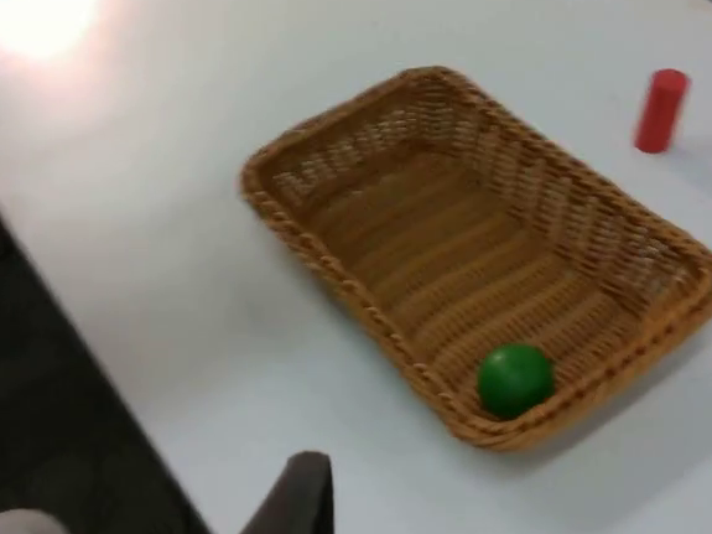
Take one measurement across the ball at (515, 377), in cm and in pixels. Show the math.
True size ~ 4.4 cm
Endpoints: (480, 399), (547, 358)
Apparent size = sqrt((547 - 480)**2 + (399 - 358)**2) = 79 px
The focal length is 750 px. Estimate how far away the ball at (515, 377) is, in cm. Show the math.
Distance from the camera = focal length * true size / apparent size = 750 * 4.4 / 79 = 41.8 cm
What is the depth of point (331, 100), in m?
0.680
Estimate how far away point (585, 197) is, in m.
0.498
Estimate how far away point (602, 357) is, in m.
0.468
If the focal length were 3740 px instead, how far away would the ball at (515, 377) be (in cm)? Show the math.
Distance from the camera = focal length * true size / apparent size = 3740 * 4.4 / 79 = 208.3 cm
